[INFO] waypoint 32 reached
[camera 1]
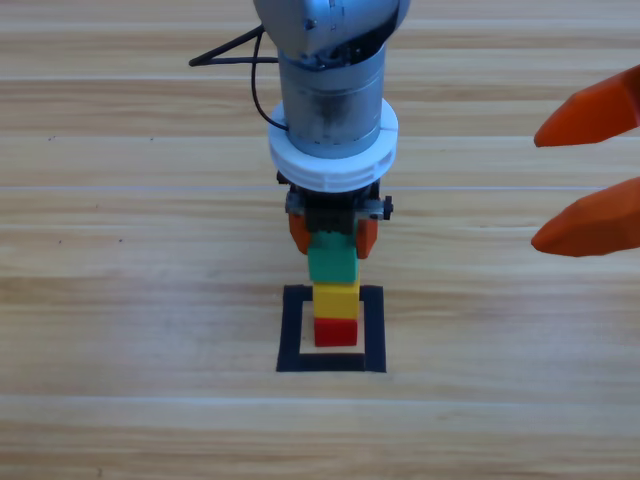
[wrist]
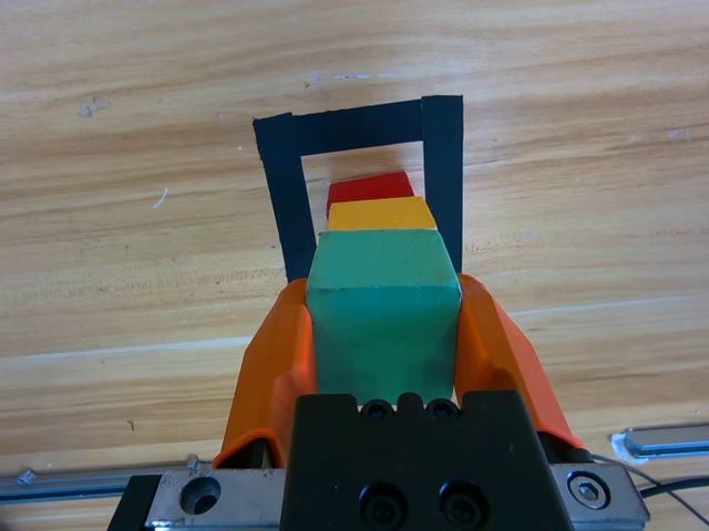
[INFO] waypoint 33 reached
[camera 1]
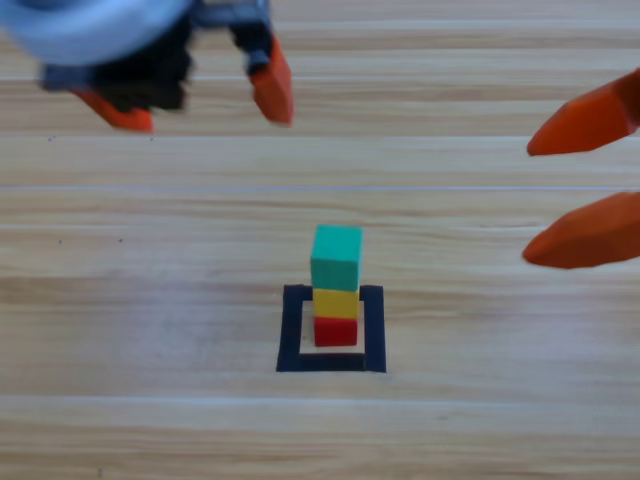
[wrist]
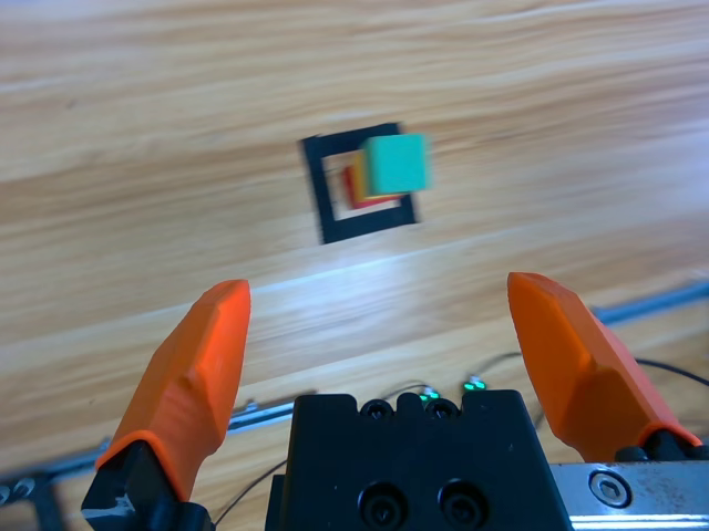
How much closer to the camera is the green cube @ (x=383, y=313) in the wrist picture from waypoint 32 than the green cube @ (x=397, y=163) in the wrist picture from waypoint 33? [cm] 22.5
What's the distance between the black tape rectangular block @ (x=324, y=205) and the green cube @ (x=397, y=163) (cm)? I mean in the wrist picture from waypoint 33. 9.7
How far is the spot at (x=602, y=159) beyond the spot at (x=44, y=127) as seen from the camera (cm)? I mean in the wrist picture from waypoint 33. 8.8
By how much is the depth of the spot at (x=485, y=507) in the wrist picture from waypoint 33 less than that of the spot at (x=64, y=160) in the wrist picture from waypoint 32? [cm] 16.2
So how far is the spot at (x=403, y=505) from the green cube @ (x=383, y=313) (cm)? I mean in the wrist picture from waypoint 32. 6.0
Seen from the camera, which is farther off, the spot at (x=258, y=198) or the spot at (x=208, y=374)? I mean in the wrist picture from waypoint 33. spot at (x=258, y=198)
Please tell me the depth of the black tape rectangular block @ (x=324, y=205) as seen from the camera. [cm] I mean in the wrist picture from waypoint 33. 41.3
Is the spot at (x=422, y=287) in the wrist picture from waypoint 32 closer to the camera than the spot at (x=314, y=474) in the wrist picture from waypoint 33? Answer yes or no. No.
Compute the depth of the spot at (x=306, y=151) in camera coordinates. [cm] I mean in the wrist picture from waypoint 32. 22.1
